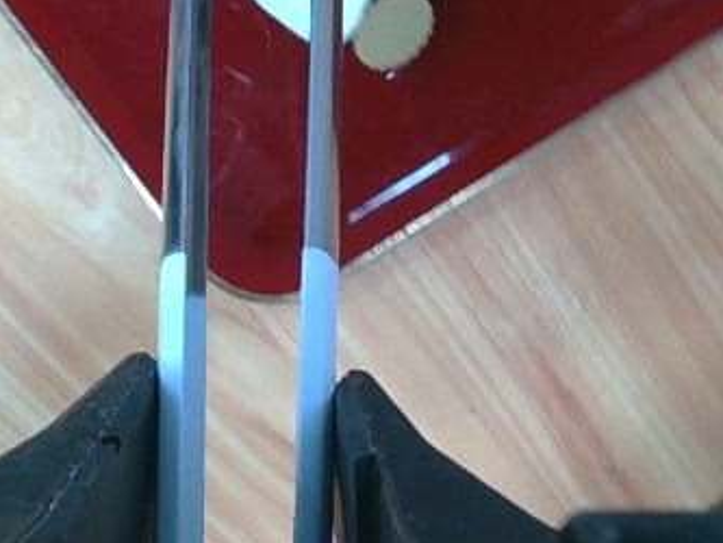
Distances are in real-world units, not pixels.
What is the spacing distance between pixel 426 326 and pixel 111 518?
229 millimetres

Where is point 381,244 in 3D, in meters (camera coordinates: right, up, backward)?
(0.006, 0.009, -0.311)

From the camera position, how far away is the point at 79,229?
1.031 ft

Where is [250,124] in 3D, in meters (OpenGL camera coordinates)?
(-0.037, 0.048, -0.302)

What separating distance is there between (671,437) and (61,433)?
0.285m

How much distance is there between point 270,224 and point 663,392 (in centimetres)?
15.3

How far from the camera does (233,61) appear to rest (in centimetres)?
29.4

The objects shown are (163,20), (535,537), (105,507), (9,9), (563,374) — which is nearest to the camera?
(535,537)

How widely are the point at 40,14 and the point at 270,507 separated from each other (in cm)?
19.6

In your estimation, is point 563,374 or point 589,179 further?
point 563,374

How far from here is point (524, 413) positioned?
0.344 m

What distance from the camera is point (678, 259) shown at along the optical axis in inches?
12.79

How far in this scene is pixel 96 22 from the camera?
0.288m

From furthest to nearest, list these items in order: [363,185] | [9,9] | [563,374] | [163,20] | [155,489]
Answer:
[563,374] > [363,185] > [163,20] > [9,9] > [155,489]

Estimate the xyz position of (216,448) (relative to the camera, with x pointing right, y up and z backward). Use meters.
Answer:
(-0.055, -0.066, -0.345)

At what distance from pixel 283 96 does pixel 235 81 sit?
0.016 metres

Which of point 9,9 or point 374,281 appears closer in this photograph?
point 9,9

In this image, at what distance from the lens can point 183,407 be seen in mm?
126

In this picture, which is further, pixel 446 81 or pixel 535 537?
pixel 446 81

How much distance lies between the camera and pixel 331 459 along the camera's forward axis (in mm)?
128

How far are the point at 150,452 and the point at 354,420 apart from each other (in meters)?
0.031

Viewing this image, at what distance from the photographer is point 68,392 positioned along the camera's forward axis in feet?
1.101

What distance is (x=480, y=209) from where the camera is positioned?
317 millimetres
